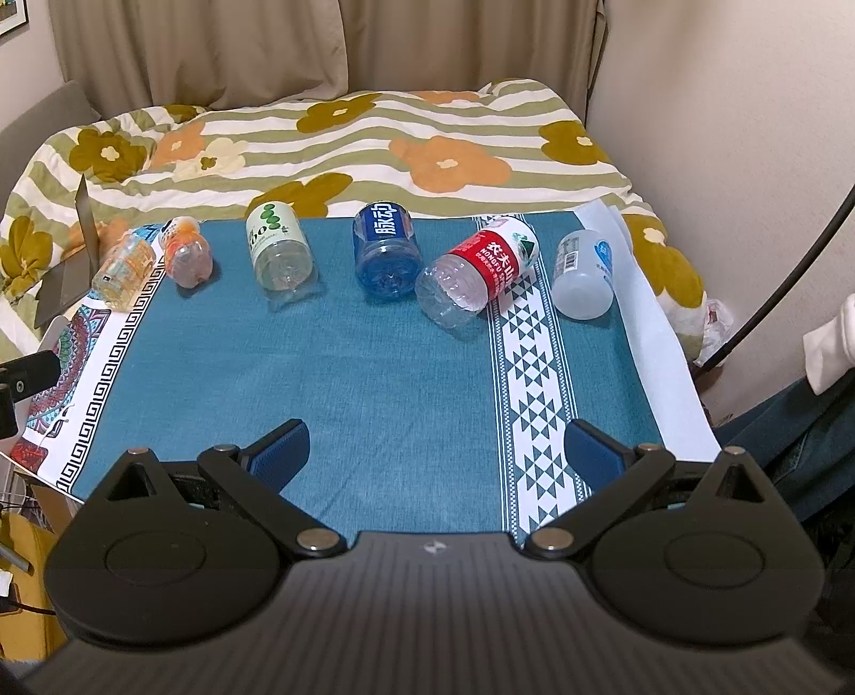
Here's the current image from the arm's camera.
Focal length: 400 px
Lengthwise, the blue cup near (384, 251) comes in at around four inches.
The distance separating the red-labelled cup near (479, 271) and the blue cup near (384, 251) is roughly three inches.
By my estimate, the red-labelled cup near (479, 271) is thirteen inches from the camera.
